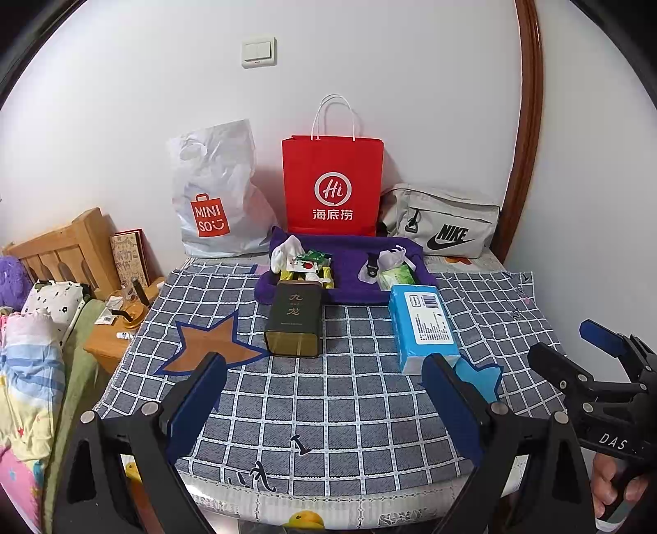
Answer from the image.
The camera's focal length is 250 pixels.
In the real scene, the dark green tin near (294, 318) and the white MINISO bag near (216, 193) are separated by 12.4 inches, point to point.
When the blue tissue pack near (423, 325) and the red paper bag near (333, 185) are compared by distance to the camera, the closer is the blue tissue pack.
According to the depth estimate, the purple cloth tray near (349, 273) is 22.0 inches from the camera.
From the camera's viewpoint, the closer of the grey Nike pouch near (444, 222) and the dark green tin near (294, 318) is the dark green tin.
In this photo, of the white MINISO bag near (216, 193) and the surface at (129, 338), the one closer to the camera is the white MINISO bag near (216, 193).
